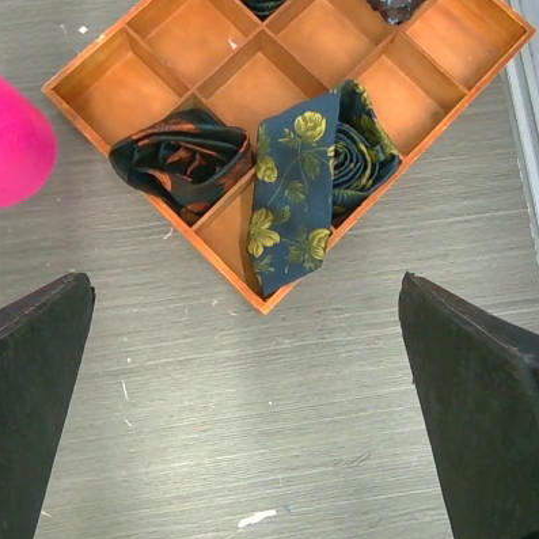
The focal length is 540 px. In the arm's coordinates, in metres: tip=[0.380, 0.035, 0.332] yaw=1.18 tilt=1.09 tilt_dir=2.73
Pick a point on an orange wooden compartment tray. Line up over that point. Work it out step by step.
Orange wooden compartment tray: at (190, 48)
Going straight down, the gripper lands at: (231, 323)
Offset right in the image ≈ -0.041 m
Offset up in the image ≈ 0.250 m
Image right, in the arm's axes = (cos(yaw), sin(yaw)) = (cos(1.18), sin(1.18)) = (0.381, 0.925)
Image up, in the arm's axes = (-sin(yaw), cos(yaw)) = (-0.925, 0.381)
Move = offset right * image right + offset up * image up = -0.041 * (0.381, 0.925) + 0.250 * (-0.925, 0.381) = (-0.247, 0.057) m
Target = tip + move = (0.380, 0.035) + (-0.247, 0.057) = (0.133, 0.092) m
Distance to move = sqrt((-0.247)^2 + 0.057^2) = 0.253 m
Lined up already (within 0.02 m)? 0.253 >= 0.02, so no
